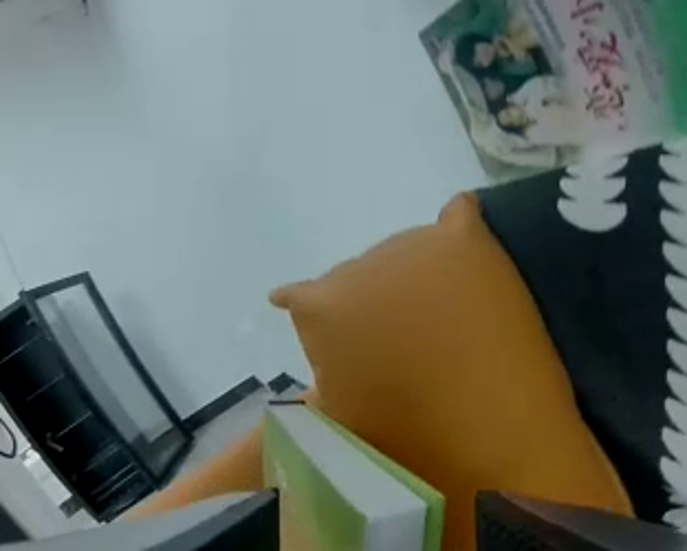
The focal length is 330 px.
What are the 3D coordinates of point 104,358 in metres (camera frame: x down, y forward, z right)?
(0.394, 1.564, -1.297)

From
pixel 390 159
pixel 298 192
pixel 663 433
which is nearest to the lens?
pixel 663 433

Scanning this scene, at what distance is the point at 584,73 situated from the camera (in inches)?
7.08

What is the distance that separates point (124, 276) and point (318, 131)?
5.411 ft

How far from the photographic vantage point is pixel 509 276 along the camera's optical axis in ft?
0.664

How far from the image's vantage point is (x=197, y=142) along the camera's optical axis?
974 mm

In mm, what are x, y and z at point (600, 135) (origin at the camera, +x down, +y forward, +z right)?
(-103, 189, 171)

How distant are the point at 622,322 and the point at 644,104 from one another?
0.139 meters

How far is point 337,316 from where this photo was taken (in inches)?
8.82

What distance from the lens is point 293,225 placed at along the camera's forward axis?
2.258 feet

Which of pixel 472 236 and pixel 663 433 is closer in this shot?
pixel 663 433

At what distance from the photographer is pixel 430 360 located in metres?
0.185

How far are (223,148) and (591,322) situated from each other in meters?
0.858

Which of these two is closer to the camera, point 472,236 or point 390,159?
point 472,236

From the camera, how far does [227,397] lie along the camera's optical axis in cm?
186.0

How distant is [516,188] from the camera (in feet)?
0.791

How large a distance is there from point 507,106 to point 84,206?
2.085m

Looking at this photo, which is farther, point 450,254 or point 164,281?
point 164,281

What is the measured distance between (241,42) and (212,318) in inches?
61.71

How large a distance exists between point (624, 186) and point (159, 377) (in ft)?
6.828

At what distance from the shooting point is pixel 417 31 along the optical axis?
0.284 metres

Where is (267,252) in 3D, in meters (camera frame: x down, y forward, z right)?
(-0.063, 0.882, -0.200)

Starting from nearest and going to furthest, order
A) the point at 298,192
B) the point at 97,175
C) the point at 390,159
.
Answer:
the point at 390,159
the point at 298,192
the point at 97,175
